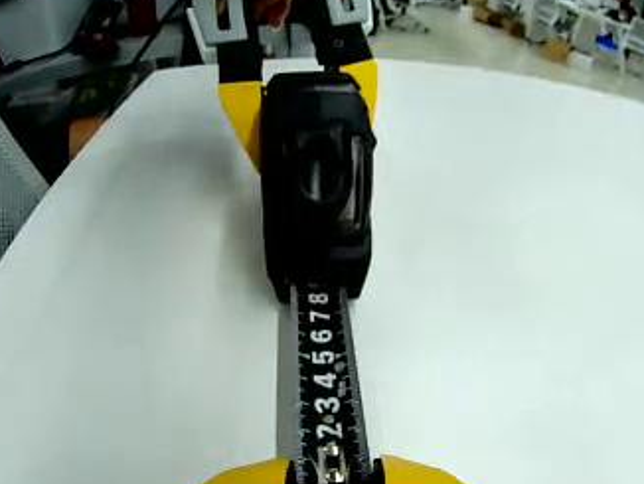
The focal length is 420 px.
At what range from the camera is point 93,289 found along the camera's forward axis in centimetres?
18.3

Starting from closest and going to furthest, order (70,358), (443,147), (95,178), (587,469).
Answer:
(587,469) < (70,358) < (95,178) < (443,147)

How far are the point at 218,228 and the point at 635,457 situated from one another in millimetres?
232

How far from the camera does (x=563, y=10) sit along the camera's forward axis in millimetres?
2887

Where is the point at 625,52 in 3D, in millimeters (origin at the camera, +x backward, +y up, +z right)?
(-3080, 1943, 3028)

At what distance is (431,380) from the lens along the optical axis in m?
0.154

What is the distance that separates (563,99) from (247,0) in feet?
1.383

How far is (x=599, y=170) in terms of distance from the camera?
0.299 meters

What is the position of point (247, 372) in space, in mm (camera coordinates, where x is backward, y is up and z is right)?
(-155, -50, -29)

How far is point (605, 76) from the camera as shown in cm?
287.0

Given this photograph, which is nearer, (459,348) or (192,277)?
(459,348)

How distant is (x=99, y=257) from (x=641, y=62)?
482.0 cm

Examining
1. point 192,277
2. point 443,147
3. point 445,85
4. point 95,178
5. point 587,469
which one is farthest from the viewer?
point 445,85

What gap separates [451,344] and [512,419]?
1.66 inches

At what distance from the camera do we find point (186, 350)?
0.161 m

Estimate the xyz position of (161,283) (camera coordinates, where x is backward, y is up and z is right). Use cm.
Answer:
(-18.9, -1.9, -7.7)

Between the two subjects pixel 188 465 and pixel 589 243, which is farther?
pixel 589 243

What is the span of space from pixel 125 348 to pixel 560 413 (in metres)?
0.182

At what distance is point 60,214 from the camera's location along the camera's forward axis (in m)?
0.233

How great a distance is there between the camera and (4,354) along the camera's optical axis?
0.488ft

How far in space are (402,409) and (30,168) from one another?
12.33 inches

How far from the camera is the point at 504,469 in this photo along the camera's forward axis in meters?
0.124

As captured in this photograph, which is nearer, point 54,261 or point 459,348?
point 459,348
